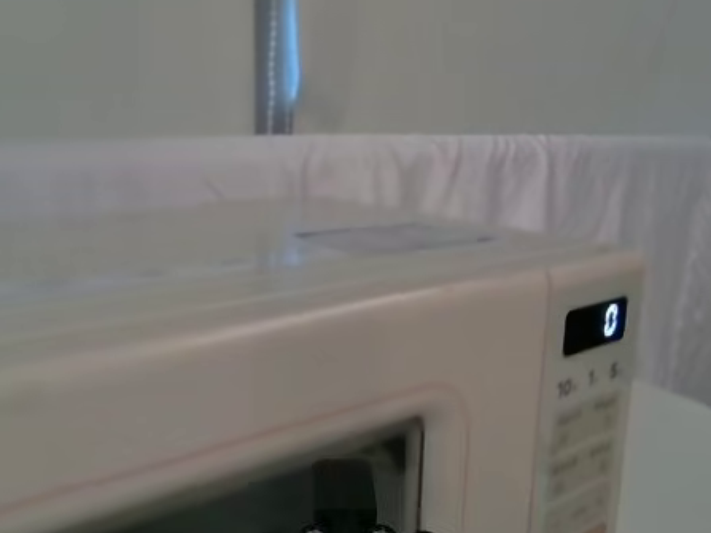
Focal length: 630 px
1. Which is nearest the camera out of the surface at <430, 516> and the surface at <695, 500>?
The surface at <430, 516> is closer.
2. Straight-line distance, the surface at <511, 366> to the surface at <528, 151>? Round it.
About 22 inches.
3. What is the depth separation between the surface at <528, 151> and the surface at <641, 93>, the farther of the two? Round it.
The surface at <641, 93> sits 21 inches further back.
4. Less than 20 inches from the camera: is that where the surface at <26, 303> is?
Yes
5. Of the surface at <137, 113> and the surface at <511, 366>, is the latter farther from the camera?
No
6. What's the straight distance from the surface at <137, 113> over to the surface at <695, 500>? Round it.
roughly 28 inches
